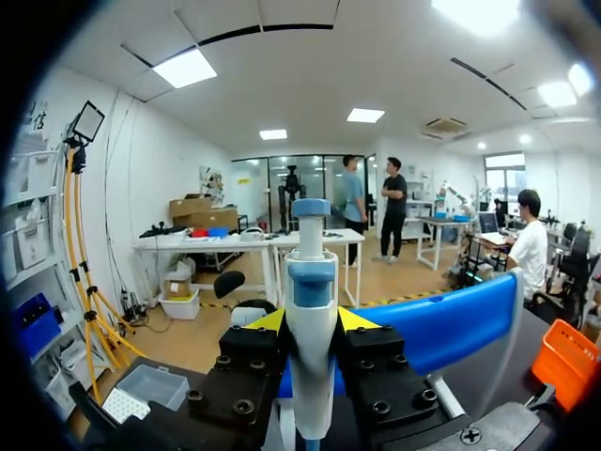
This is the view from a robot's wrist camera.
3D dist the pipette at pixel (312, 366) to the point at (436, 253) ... 3.11 m
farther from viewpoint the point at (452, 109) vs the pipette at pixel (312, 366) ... The point at (452, 109)
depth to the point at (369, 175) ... 5.54 m
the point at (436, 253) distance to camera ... 2.56 m
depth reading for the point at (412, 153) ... 4.10 m
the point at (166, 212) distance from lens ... 2.47 m
